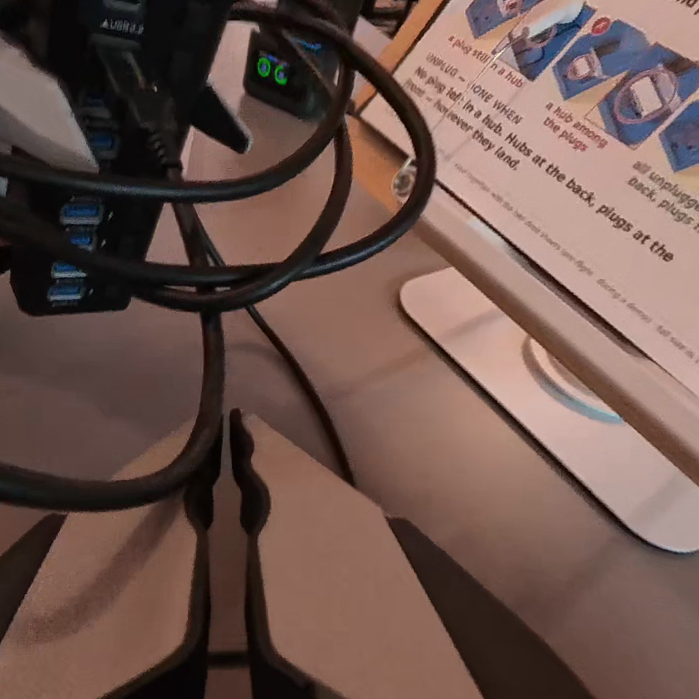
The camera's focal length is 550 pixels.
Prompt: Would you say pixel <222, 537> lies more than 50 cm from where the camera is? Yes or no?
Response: no

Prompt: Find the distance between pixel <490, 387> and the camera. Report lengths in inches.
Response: about 14.0 in

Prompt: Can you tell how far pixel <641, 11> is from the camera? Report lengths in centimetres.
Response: about 28.6 cm

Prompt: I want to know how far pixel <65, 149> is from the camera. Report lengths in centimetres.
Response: about 15.0 cm

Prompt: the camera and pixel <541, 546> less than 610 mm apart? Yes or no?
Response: yes

